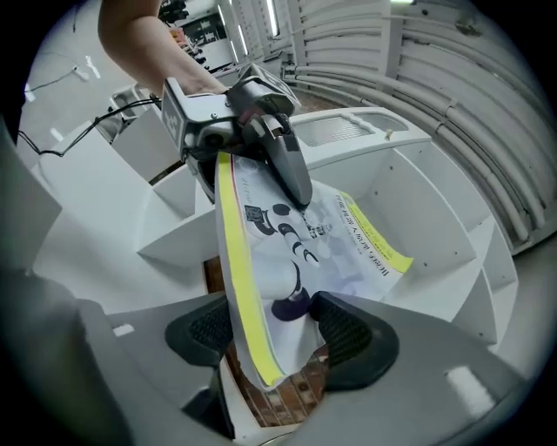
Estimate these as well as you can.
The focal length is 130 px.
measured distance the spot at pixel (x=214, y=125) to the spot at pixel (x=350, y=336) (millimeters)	179
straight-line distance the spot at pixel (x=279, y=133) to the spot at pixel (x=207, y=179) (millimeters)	90
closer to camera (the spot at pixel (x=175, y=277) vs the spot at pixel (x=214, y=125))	spot at pixel (x=214, y=125)
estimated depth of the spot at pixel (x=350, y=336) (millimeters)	51
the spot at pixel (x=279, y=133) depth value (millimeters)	111
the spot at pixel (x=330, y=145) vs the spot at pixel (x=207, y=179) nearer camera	spot at pixel (x=207, y=179)
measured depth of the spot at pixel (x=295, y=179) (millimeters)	122
